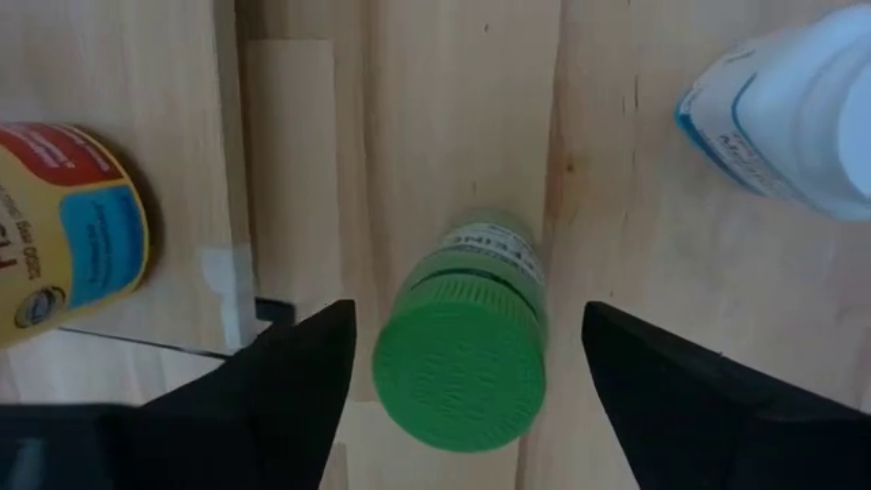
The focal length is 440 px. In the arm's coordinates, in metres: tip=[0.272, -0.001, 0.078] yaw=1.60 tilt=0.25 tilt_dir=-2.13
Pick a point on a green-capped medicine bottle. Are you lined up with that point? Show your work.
Green-capped medicine bottle: pixel (460, 361)
Going straight down, the gripper lands at: (479, 325)
Error right in the picture ≈ -0.004 m
Error up in the picture ≈ -0.009 m
Picture right, in the arm's axes = (cos(yaw), sin(yaw)) = (cos(1.60), sin(1.60)) = (-0.029, 1.000)
Picture up, in the arm's axes = (-sin(yaw), cos(yaw)) = (-1.000, -0.029)
Move = error right × picture right + error up × picture up = -0.004 × (-0.029, 1.000) + (-0.009) × (-1.000, -0.029) = (0.009, -0.004) m
Goal = tip + move = (0.272, -0.001) + (0.009, -0.004) = (0.281, -0.005) m
Length of the move = √(0.009² + (-0.004)²) = 0.010 m
Lined up (within 0.02 m)? 0.010 < 0.02, so yes
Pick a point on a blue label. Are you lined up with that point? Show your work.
Blue label: pixel (727, 134)
Going straight down, the gripper lands at: (479, 325)
Error right in the picture ≈ 0.067 m
Error up in the picture ≈ 0.047 m
Picture right, in the arm's axes = (cos(yaw), sin(yaw)) = (cos(1.60), sin(1.60)) = (-0.029, 1.000)
Picture up, in the arm's axes = (-sin(yaw), cos(yaw)) = (-1.000, -0.029)
Move = error right × picture right + error up × picture up = 0.067 × (-0.029, 1.000) + 0.047 × (-1.000, -0.029) = (-0.049, 0.066) m
Goal = tip + move = (0.272, -0.001) + (-0.049, 0.066) = (0.223, 0.065) m
Length of the move = √((-0.049)² + 0.066²) = 0.082 m
Lined up (within 0.02 m)? 0.082 ≥ 0.02, so no
